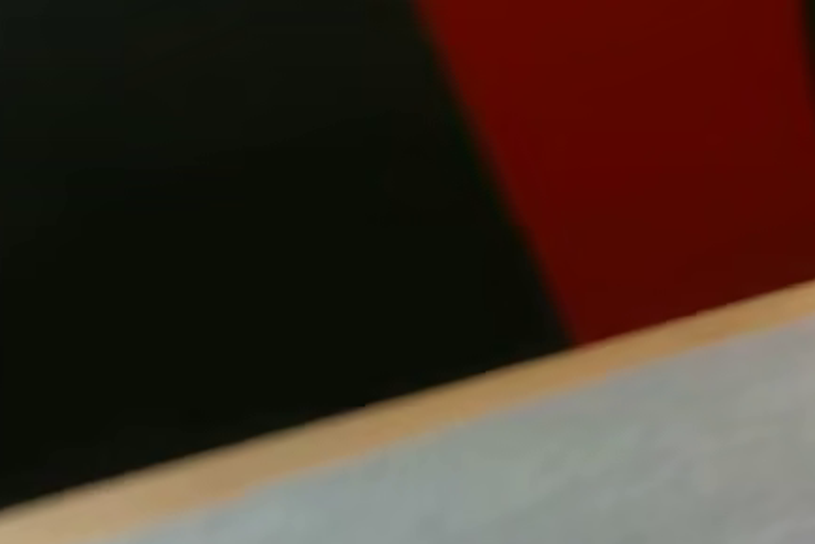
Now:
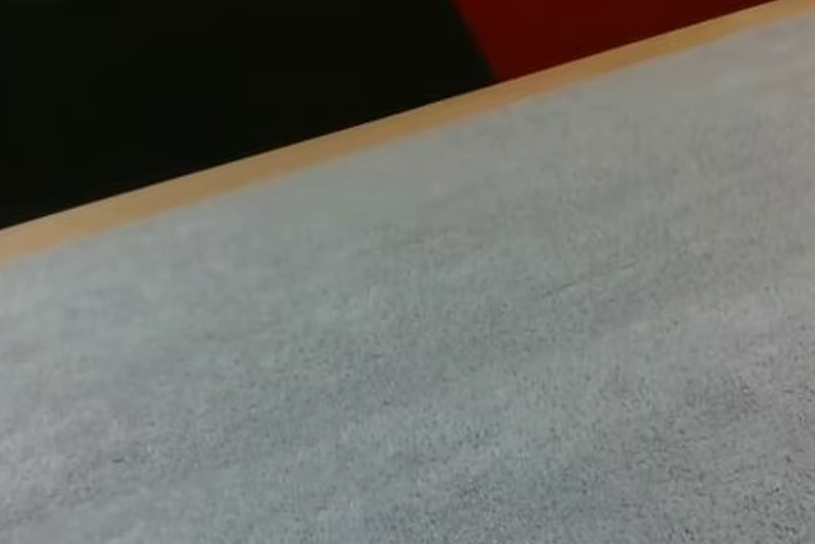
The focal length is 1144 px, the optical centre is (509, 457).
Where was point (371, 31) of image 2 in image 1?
[422, 233]
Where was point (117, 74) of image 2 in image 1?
[163, 271]
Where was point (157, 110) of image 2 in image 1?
[199, 304]
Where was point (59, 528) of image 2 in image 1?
out of view
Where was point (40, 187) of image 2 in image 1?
[72, 375]
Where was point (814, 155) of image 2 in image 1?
out of view
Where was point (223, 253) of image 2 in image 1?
out of view
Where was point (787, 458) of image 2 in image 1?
out of view
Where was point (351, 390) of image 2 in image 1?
out of view
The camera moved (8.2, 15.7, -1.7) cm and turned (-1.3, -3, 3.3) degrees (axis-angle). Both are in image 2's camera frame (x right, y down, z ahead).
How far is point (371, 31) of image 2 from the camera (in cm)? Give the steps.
In image 1: (422, 233)
Lens distortion: small
Corrected for the turn = (422, 233) rotated by (1.3, 3, -3.3) degrees = (468, 210)
Parallax in y = 210 - 31 = 179 px
Pixels from centre = 210 - 457 = -247 px
Depth = (focal length · move down - pixels from centre · move ahead) / parallax = (1144 · 15.7 - (-247) · (-1.7)) / 179 = (17960.8 - 419.9) / 179 = 17540.9 / 179 = 98.0 cm
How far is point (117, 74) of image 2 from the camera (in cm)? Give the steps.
In image 1: (163, 271)
Lens distortion: small
Corrected for the turn = (163, 271) rotated by (1.3, 3, -3.3) degrees = (216, 266)
Parallax in y = 266 - 74 = 192 px
Pixels from centre = 266 - 457 = -191 px
Depth = (focal length · move down - pixels from centre · move ahead) / parallax = (1144 · 15.7 - (-191) · (-1.7)) / 192 = (17960.8 - 324.7) / 192 = 17636.1 / 192 = 91.9 cm
